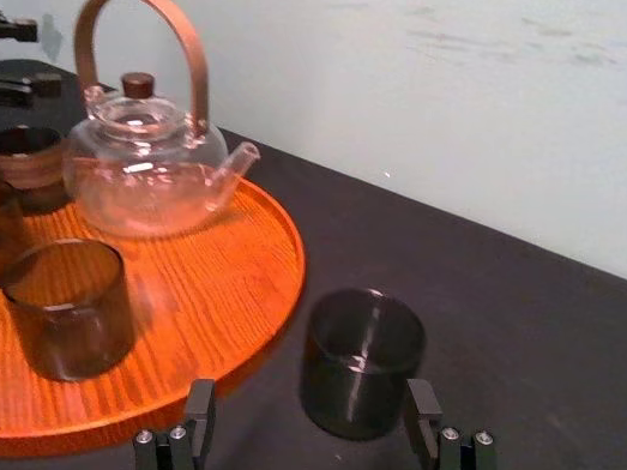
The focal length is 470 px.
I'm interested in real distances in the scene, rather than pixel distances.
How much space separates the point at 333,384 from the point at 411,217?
271 mm

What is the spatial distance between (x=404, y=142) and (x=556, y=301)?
8.60 inches

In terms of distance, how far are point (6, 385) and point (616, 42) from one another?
49.0 centimetres

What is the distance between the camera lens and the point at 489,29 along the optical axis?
0.421m

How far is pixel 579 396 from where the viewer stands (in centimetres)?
30.8

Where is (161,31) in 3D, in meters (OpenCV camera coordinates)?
(-0.205, -0.274, 0.635)

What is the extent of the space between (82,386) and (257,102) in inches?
16.52

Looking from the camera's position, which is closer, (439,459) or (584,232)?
(439,459)

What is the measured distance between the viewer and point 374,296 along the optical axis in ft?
0.943

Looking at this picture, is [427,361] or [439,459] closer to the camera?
[439,459]

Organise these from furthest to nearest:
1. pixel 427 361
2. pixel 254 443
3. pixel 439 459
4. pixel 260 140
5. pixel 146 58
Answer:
pixel 146 58 → pixel 260 140 → pixel 427 361 → pixel 254 443 → pixel 439 459

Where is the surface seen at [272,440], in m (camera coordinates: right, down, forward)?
(-0.023, 0.114, 0.257)

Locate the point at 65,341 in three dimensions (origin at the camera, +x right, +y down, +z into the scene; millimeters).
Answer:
(-137, 59, 252)

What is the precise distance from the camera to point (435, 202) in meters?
0.517

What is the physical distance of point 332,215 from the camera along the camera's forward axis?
0.472 meters

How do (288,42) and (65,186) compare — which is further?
(288,42)

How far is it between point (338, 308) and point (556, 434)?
0.149 meters

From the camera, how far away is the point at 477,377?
313mm

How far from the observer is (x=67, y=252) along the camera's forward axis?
0.289 metres

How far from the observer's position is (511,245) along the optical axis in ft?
1.499

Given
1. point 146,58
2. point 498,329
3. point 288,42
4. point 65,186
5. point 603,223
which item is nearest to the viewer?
point 498,329

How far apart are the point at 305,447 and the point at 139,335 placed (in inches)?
5.21

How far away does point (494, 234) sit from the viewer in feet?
1.545
